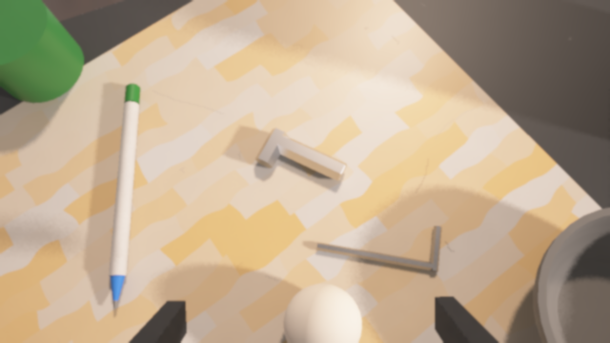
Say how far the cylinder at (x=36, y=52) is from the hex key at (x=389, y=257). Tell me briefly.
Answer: Just about 18.7 centimeters.
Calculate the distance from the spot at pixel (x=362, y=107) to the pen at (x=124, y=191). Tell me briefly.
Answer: Around 12.3 centimeters, point to point.
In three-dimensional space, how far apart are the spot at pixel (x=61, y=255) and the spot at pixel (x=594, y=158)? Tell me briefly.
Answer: 25.7 centimeters or so.
